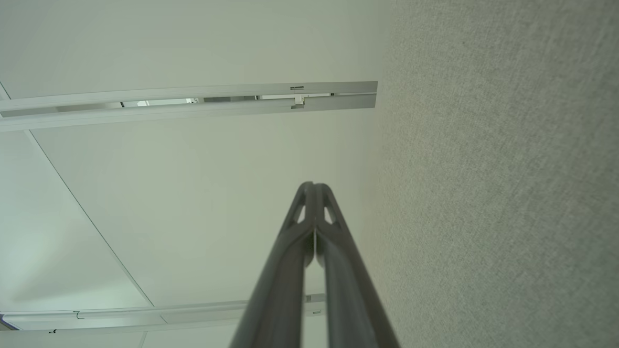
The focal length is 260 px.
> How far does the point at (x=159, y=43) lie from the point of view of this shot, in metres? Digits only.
0.616
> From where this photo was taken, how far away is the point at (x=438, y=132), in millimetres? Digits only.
221
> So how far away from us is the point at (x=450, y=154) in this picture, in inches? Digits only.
8.2
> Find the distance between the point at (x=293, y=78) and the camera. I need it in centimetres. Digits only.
68.1
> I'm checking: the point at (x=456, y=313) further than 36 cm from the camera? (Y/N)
N
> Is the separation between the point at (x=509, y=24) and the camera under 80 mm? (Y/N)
N
